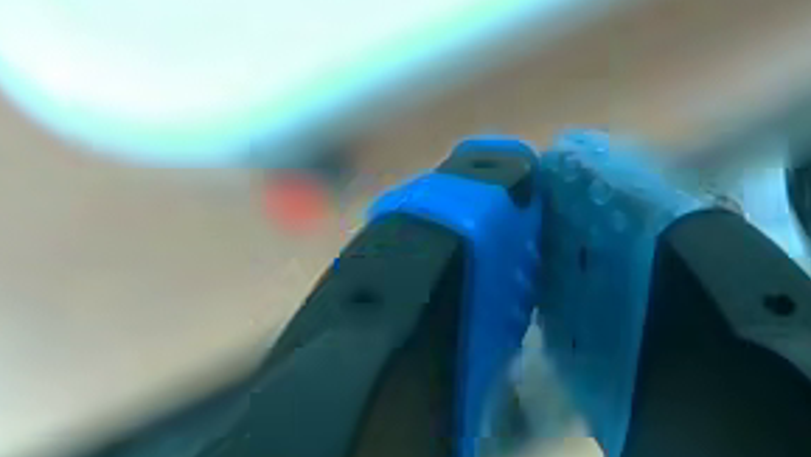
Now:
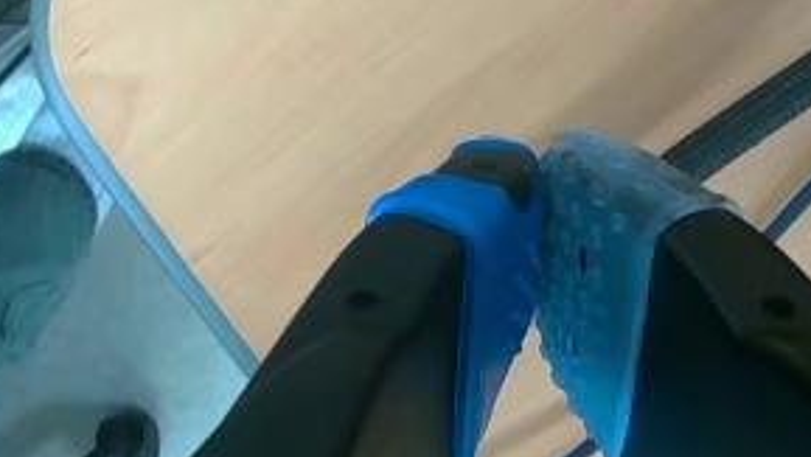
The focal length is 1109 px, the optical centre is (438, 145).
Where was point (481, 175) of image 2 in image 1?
on the gripper
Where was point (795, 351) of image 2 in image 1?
on the gripper
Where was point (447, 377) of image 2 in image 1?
on the gripper
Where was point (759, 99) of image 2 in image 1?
out of view
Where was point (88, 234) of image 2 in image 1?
out of view
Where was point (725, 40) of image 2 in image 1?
out of view
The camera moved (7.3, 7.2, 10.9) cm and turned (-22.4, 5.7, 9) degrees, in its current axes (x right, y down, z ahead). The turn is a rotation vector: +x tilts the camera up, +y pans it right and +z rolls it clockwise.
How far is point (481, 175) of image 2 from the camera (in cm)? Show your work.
In image 1: it moves with the camera, so can't triangulate
Depth by eye ~ 12.2 cm
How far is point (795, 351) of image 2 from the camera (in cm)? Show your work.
In image 1: it moves with the camera, so can't triangulate
Depth by eye ~ 8.7 cm
